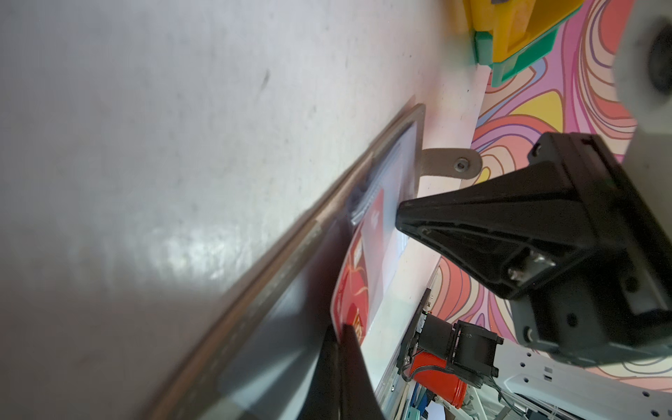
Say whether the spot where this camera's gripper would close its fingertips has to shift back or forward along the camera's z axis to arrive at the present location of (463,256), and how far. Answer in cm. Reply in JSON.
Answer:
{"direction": "forward", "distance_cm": 4.7}

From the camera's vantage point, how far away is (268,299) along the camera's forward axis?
64 millimetres

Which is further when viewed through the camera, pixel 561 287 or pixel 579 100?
pixel 579 100

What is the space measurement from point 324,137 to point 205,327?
2.14 inches

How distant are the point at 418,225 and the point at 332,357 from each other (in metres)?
0.087

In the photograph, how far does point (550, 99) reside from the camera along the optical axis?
21.93 inches

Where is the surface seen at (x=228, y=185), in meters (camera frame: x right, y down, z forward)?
(-0.023, -0.004, 0.048)

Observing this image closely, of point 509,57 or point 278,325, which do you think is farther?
point 509,57

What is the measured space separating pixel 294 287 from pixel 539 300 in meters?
0.135

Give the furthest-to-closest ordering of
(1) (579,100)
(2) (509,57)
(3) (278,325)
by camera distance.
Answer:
(1) (579,100) > (2) (509,57) > (3) (278,325)

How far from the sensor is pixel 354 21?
6.5cm

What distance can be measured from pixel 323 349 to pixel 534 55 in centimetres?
41.7

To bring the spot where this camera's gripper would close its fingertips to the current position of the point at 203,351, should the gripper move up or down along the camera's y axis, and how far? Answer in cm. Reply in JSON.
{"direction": "up", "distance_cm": 2.0}

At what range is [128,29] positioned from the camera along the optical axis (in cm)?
3.1

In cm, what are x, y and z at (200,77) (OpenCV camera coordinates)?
(-2.3, -2.0, 3.9)

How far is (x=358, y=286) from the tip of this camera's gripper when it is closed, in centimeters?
2.2

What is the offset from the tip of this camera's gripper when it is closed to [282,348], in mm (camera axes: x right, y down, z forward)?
(-17, -9, -20)

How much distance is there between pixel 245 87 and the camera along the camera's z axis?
4.5 cm

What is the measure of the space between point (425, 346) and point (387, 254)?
38.9 cm

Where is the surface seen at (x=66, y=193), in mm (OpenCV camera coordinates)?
(-35, -2, 30)

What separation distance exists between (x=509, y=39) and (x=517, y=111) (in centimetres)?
50.7

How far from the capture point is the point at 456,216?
12.1cm

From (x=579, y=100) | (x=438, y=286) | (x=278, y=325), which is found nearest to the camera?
(x=278, y=325)

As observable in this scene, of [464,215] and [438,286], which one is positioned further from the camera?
[438,286]

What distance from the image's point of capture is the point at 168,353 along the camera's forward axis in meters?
0.048

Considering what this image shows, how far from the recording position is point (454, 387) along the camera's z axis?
694 mm

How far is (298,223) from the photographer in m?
0.072
